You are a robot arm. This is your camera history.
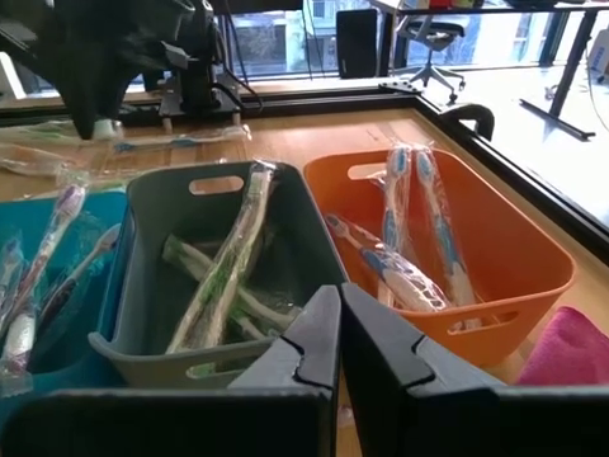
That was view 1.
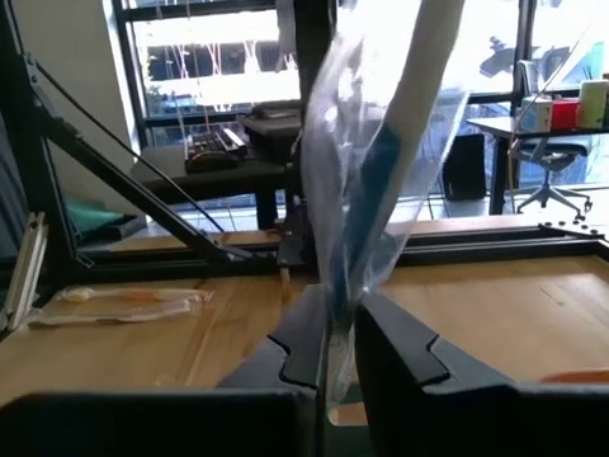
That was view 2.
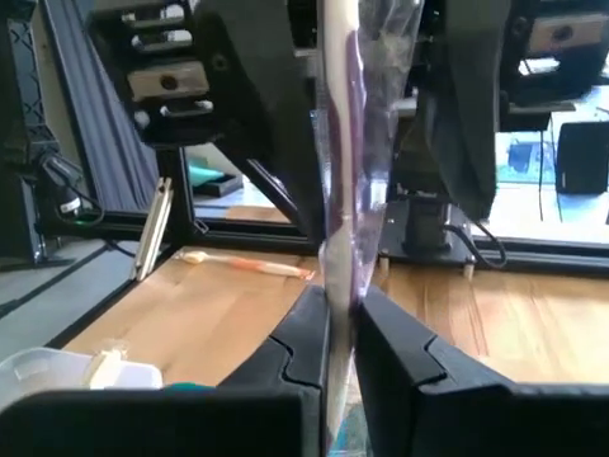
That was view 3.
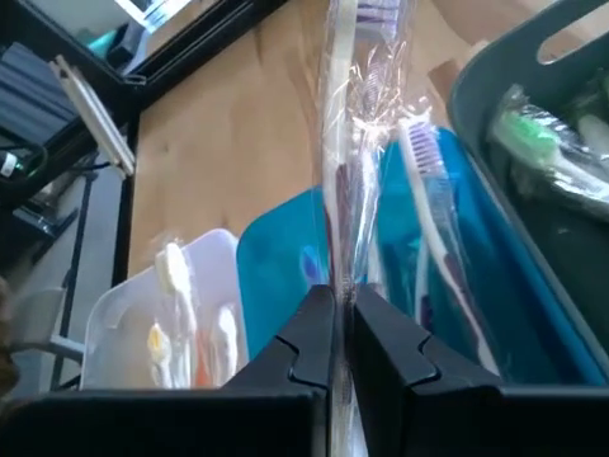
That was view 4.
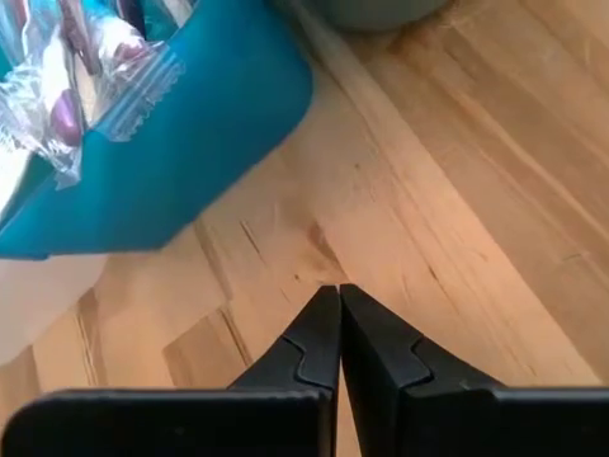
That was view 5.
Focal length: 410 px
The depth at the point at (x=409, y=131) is 134 mm.
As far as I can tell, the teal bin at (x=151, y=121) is 116 mm from the camera.
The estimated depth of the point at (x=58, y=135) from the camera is 113 mm.
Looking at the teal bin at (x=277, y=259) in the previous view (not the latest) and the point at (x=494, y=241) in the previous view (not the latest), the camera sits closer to the point at (x=494, y=241) in the previous view (not the latest).
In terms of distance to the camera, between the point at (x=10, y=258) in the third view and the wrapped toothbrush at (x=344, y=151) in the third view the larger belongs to the point at (x=10, y=258) in the third view.
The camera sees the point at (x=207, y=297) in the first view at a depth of 288 mm.
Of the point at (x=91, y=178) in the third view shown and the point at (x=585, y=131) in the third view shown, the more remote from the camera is the point at (x=585, y=131) in the third view shown.
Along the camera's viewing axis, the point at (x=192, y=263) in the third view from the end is 577 mm out.
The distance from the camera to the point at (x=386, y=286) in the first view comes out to 270 mm.
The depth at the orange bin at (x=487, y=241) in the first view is 326 mm.
